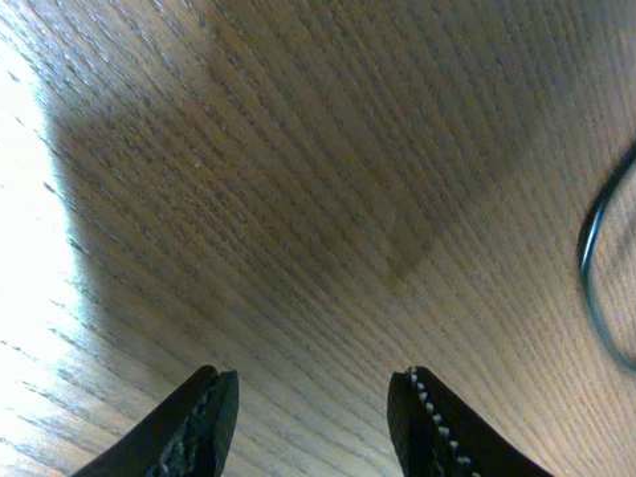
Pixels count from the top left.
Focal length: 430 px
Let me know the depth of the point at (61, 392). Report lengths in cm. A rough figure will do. 10 cm.
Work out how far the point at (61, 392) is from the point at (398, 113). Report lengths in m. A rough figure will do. 0.10 m.
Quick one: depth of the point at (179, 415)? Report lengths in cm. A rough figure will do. 7 cm.
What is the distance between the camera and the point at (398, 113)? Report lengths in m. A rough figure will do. 0.10 m.
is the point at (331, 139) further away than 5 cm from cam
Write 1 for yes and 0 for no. 1
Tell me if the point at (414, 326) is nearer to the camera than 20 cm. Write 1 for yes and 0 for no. 1
